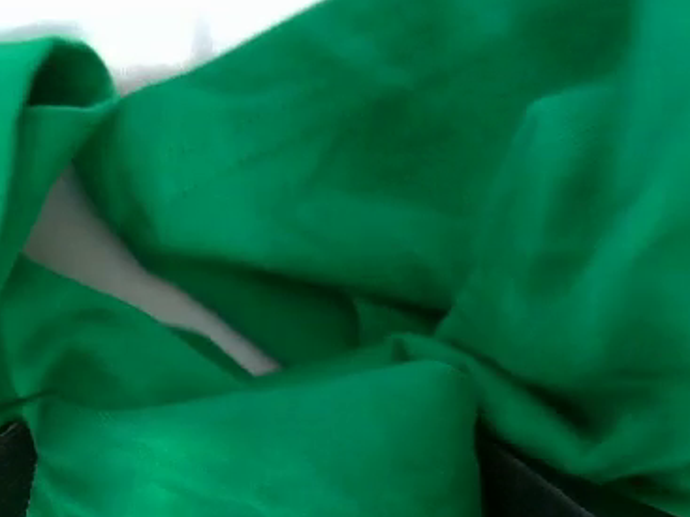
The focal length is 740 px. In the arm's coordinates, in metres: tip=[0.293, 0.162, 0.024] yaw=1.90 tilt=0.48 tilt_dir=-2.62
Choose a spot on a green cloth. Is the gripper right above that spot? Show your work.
Green cloth: at (506, 188)
Going straight down, the gripper lands at: (239, 442)
Gap right in the image ≈ 0.044 m
Gap up in the image ≈ 0.054 m
Image right, in the arm's axes = (cos(yaw), sin(yaw)) = (cos(1.90), sin(1.90)) = (-0.323, 0.946)
Image up, in the arm's axes = (-sin(yaw), cos(yaw)) = (-0.946, -0.323)
Move = gap right · image right + gap up · image up = 0.044 · (-0.323, 0.946) + 0.054 · (-0.946, -0.323) = (-0.065, 0.024) m
New position = tip + move = (0.293, 0.162) + (-0.065, 0.024) = (0.228, 0.186) m
Distance to move = √((-0.065)² + 0.024²) = 0.069 m
Lined up (within 0.02 m)? 0.069 ≥ 0.02, so no
